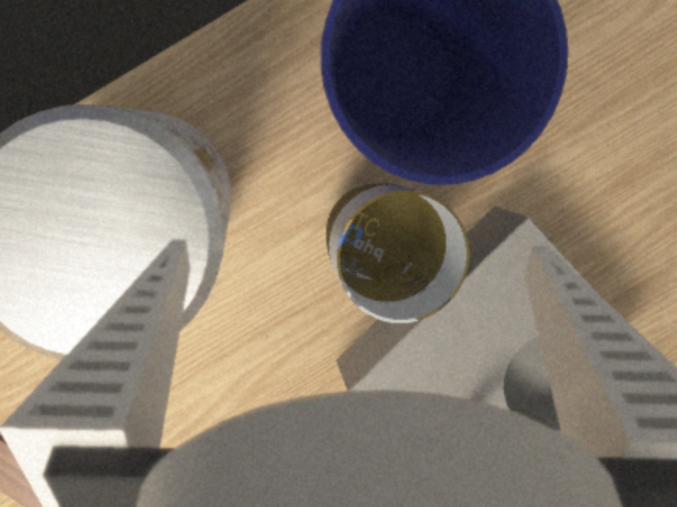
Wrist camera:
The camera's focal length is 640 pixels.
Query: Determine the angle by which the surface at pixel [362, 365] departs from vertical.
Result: 1°.
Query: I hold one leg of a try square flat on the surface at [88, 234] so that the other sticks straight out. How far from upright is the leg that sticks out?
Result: 0°.
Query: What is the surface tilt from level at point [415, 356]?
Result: 0°.
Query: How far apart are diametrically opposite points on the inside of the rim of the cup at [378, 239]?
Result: 0.048 meters.
